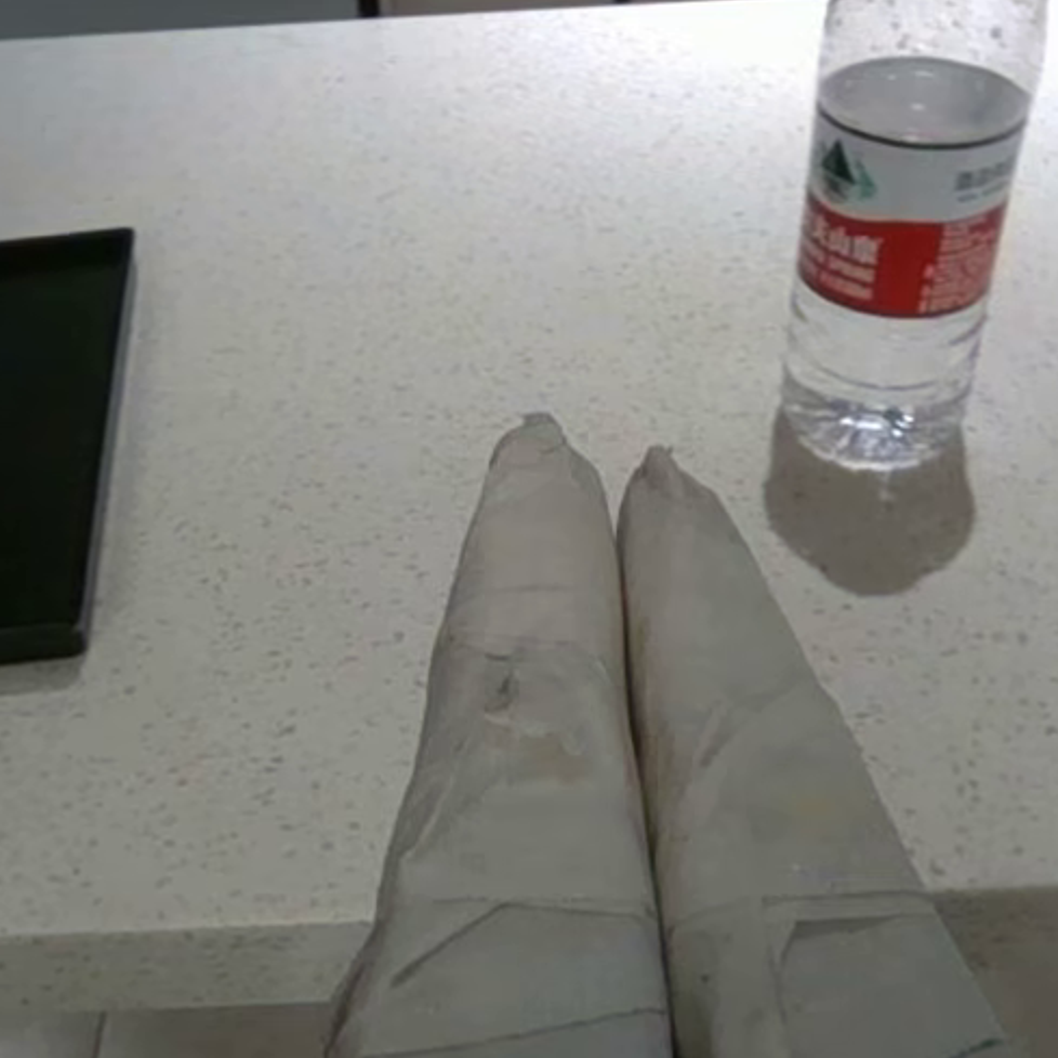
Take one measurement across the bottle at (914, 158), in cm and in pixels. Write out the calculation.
True size ≈ 5.9 cm
Opposite edges: (808, 147), (1015, 170)
Apparent size = √((1015 − 808)² + (170 − 147)²) = 208 px
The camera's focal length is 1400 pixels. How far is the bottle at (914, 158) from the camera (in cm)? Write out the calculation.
Distance = focal length × true size / apparent size = 1400 × 5.9 / 208 = 39.7 cm
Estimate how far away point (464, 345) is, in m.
0.527
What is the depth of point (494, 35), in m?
0.734
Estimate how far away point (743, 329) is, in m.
0.525
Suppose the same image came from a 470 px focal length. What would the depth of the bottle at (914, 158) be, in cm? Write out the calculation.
Distance = focal length × true size / apparent size = 470 × 5.9 / 208 = 13.3 cm
